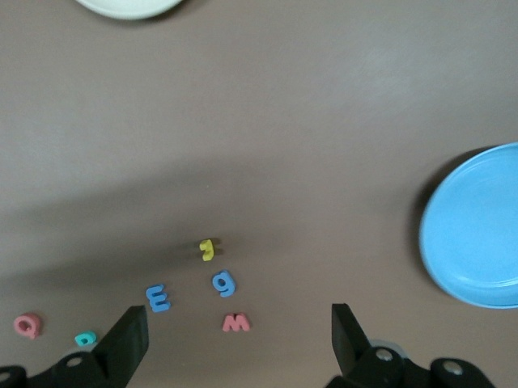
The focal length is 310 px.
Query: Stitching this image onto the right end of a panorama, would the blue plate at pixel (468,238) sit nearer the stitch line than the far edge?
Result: No
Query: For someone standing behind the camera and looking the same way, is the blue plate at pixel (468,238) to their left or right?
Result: Right
